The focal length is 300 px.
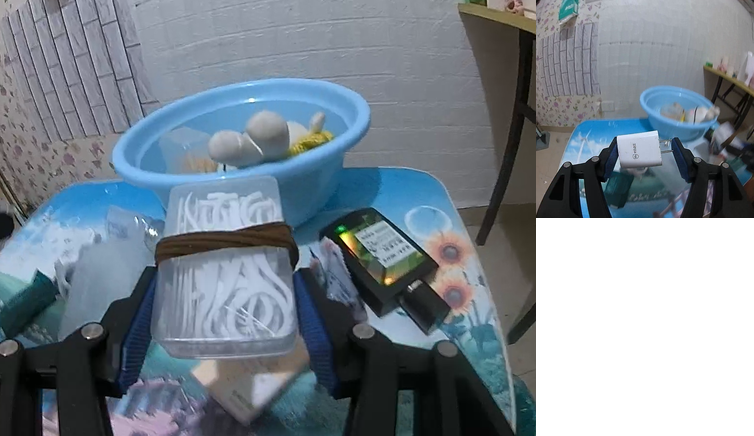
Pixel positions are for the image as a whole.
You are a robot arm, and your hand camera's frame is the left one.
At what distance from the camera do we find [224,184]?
14.2cm

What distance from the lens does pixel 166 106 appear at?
1.146ft

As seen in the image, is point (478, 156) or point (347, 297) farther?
point (478, 156)

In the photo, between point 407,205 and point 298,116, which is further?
point 298,116

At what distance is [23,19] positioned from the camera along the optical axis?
609mm

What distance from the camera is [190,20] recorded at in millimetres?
643

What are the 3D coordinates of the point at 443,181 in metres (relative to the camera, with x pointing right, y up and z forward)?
(0.579, 0.107, 0.852)

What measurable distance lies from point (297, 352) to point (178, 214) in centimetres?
10.5

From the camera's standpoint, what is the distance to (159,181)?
19.6 centimetres

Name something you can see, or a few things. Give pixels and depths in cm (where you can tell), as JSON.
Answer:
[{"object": "worktop", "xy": [440, 217], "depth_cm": 26.1}, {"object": "blue basin", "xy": [240, 164], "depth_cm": 18.5}, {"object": "clear floss box", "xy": [227, 271]}]

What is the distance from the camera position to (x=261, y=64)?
27.99 inches

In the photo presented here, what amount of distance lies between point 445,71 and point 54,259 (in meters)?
0.923

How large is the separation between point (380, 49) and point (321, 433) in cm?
77.9

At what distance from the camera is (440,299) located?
0.172 metres

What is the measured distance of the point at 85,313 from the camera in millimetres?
181

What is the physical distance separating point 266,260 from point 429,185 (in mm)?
268

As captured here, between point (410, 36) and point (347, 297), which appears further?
point (410, 36)

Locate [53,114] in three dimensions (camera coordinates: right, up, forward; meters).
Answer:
(-0.818, 0.390, 0.882)
